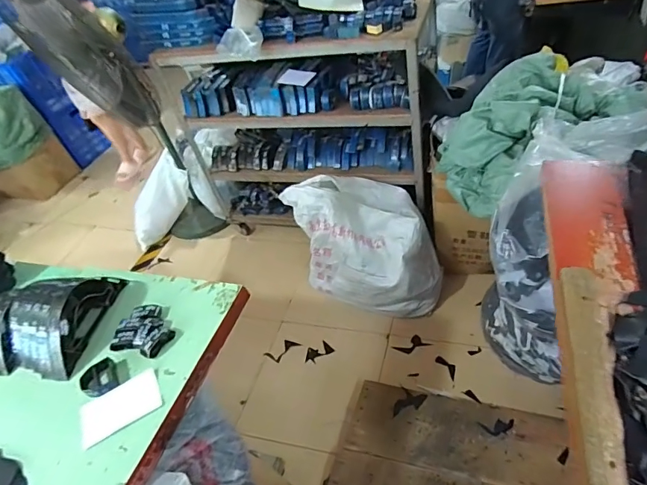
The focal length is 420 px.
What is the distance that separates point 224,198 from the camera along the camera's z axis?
2363 mm

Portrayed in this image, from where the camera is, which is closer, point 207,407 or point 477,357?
point 207,407

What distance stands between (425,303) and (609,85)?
3.339 ft

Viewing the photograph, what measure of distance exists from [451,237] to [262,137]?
113.2 centimetres

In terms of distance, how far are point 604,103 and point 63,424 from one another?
60.26 inches

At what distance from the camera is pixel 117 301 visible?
1.14 meters

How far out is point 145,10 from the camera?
1.69m

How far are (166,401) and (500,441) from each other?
988mm

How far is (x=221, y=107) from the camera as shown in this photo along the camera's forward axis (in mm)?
1872

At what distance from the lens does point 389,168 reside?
6.087 ft

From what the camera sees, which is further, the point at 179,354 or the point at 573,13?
the point at 573,13

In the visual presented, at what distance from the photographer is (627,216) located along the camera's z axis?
0.61 meters

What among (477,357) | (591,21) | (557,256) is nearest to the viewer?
(557,256)

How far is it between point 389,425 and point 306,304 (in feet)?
2.40

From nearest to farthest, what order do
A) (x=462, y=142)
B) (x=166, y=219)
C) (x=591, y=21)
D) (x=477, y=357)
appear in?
(x=462, y=142) < (x=477, y=357) < (x=591, y=21) < (x=166, y=219)

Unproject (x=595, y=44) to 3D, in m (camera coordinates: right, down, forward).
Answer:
(1.325, -0.967, 1.922)

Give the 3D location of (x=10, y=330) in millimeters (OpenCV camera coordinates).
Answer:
(-711, 202, 1036)

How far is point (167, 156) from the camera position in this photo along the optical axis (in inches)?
91.87

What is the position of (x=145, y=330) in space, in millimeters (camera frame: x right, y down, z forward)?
(-411, 206, 1025)

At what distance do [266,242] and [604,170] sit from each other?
1809 millimetres

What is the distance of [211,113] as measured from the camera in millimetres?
1885

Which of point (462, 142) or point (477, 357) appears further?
point (477, 357)

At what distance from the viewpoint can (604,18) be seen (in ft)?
5.93
